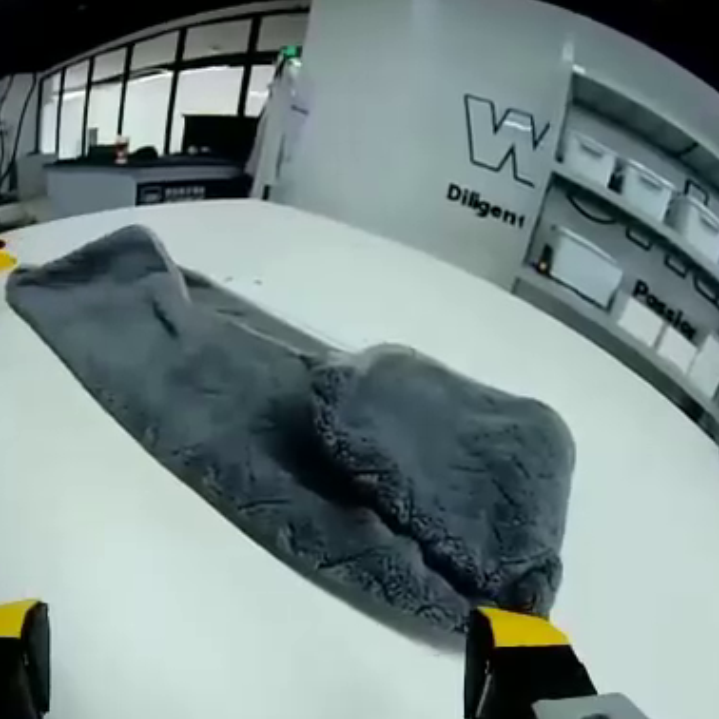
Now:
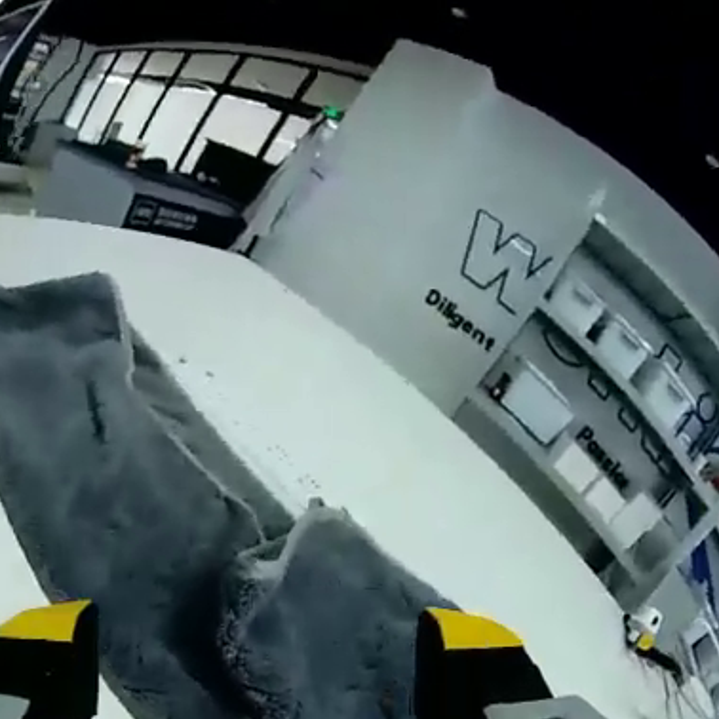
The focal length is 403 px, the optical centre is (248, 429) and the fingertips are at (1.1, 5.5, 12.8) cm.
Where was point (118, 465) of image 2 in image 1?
[195, 346]
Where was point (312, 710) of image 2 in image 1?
[425, 486]
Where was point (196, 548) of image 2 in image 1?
[284, 391]
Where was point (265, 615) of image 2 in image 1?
[354, 402]
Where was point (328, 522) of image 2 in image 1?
[398, 355]
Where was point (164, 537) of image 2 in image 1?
[252, 387]
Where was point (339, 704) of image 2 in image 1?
[451, 481]
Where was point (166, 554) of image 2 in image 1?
[258, 397]
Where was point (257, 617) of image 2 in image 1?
[348, 406]
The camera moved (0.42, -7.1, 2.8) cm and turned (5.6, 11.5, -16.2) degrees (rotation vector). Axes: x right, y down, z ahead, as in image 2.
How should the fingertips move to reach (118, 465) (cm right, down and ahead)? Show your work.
In image 1: (195, 346)
Lens distortion: small
With the camera's turn undone = (195, 346) rotated by (-5.6, -11.5, 16.2) degrees = (133, 360)
Disparity in y = 360 - 465 = -105 px
Pixels from centre = 360 - 429 = -69 px
Depth = (focal length * move down - pixels from centre * move ahead) / disparity = (403 * (-7.1) - (-69) * 2.8) / (-105) = (-2861.3 - (-193.2)) / (-105) = -2668.1 / (-105) = 25.4 cm
Right of the camera ≈ -8.5 cm
Down from the camera ≈ 2.3 cm
Offset = (right, down, depth) - fingertips = (-8.5, 2.3, 25.4) - (1.1, 5.5, 12.8) = (-9.6, -3.2, 12.6) cm
Between the fingers? no
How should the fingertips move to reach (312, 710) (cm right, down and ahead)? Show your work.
In image 1: (425, 486)
Lens distortion: too large to triangulate
Estimated depth ≈ 15.4 cm
Right of the camera ≈ 3.0 cm
Down from the camera ≈ 13.2 cm
Offset = (right, down, depth) - fingertips = (3.0, 13.2, 15.4) - (1.1, 5.5, 12.8) = (1.9, 7.7, 2.6) cm
Between the fingers? no
